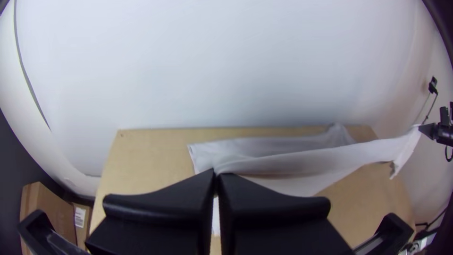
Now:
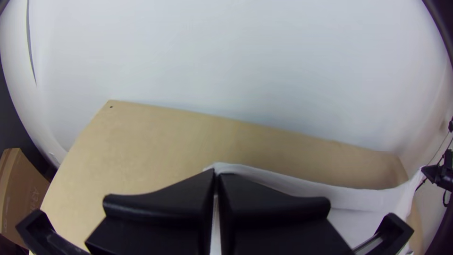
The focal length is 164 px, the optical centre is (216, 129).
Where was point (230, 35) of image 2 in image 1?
[189, 79]
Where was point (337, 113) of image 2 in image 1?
[285, 107]
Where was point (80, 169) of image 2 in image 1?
[116, 179]
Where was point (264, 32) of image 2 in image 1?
[211, 71]
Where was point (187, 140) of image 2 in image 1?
[177, 148]
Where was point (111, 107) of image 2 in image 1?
[122, 135]
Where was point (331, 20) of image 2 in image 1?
[260, 47]
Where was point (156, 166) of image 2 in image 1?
[162, 167]
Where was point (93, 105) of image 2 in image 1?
[106, 135]
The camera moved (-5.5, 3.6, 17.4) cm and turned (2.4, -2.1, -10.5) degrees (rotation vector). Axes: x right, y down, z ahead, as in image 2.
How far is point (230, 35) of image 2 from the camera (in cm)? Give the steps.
In image 1: (189, 79)
Lens distortion: too large to triangulate
Depth ~ 24.1 cm
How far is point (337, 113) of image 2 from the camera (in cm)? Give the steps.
In image 1: (285, 107)
Lens distortion: too large to triangulate
Depth ~ 34.0 cm
